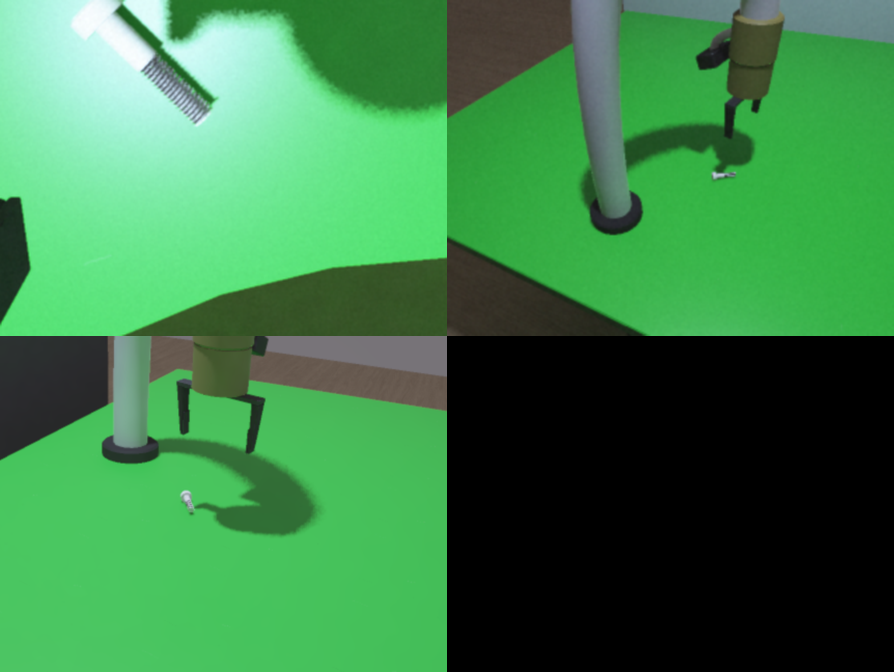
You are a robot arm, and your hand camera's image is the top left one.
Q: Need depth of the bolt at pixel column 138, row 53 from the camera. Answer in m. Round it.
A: 0.20
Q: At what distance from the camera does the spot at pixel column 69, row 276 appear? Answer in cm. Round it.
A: 24
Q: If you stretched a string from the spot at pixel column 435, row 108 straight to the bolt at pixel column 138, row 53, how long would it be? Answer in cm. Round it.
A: 9
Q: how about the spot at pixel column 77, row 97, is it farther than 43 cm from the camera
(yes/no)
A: no
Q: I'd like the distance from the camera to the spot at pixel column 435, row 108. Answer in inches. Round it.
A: 8
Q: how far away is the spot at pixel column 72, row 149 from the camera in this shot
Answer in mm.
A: 222
